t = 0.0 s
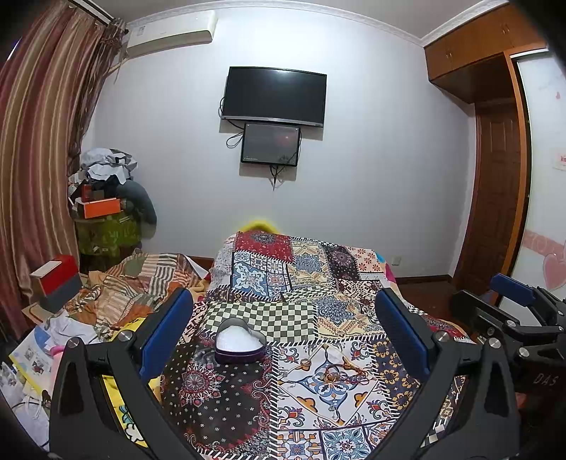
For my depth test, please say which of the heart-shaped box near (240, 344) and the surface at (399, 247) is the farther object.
the surface at (399, 247)

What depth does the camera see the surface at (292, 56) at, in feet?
4.3ft

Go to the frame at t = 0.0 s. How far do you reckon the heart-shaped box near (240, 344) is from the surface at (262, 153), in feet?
4.2ft

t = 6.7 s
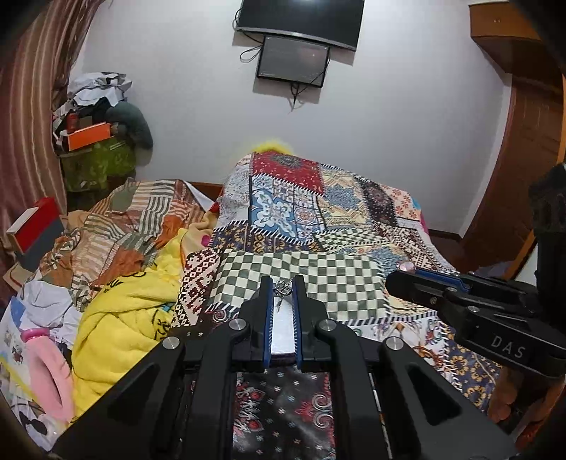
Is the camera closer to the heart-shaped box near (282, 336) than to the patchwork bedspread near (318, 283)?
yes

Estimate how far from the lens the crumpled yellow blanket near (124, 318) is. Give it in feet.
0.8ft

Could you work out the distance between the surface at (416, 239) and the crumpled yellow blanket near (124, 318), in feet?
2.7ft

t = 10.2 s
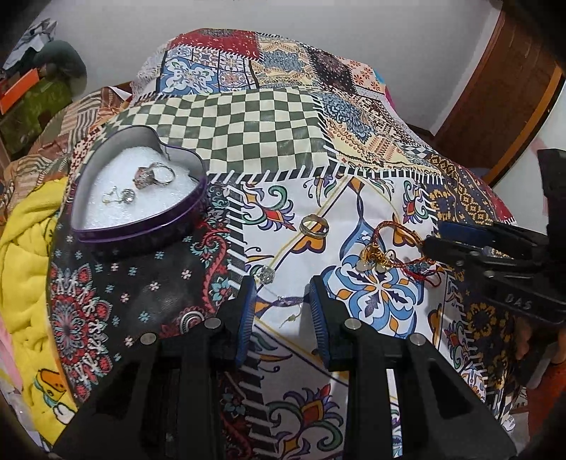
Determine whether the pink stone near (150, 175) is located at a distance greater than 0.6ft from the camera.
no

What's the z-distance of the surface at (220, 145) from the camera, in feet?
0.6ft

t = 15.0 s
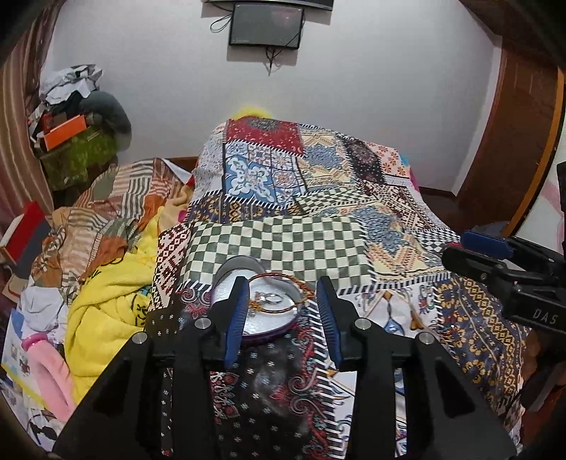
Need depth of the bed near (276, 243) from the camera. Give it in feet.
1.0ft

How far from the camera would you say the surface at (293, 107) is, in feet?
4.0ft

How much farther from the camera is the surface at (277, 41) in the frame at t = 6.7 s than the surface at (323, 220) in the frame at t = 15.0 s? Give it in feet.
1.9ft

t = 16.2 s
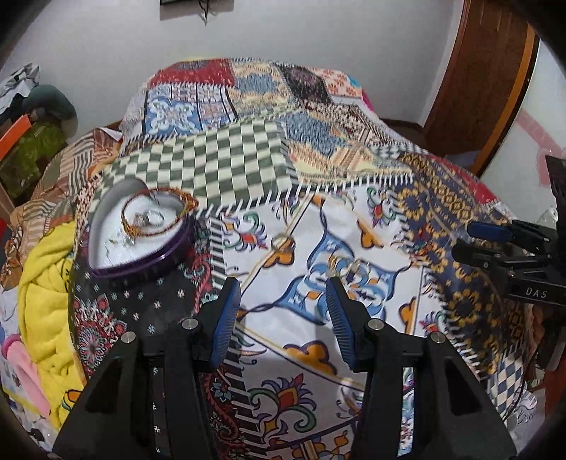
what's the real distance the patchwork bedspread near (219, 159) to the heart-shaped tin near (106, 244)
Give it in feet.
0.5ft

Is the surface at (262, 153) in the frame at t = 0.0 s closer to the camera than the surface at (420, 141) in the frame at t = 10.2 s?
no

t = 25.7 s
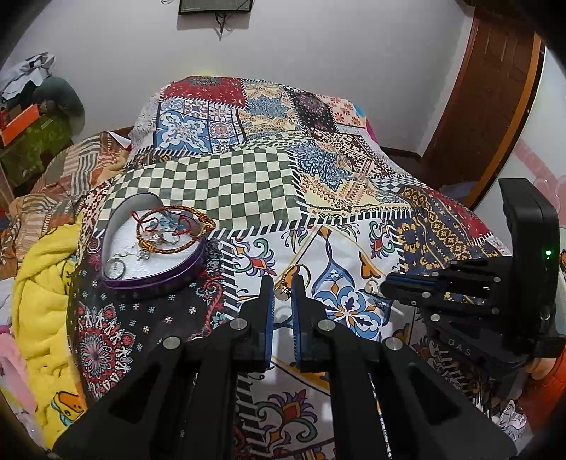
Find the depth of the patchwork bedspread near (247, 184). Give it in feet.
0.8ft

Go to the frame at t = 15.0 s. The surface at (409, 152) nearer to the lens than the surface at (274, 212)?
no

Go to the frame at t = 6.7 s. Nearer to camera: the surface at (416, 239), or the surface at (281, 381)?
the surface at (281, 381)

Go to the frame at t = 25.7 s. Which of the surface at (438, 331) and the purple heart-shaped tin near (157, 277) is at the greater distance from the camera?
the purple heart-shaped tin near (157, 277)

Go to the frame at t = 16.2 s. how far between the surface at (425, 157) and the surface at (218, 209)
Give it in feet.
1.0ft

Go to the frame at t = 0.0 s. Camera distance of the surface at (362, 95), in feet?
4.6ft

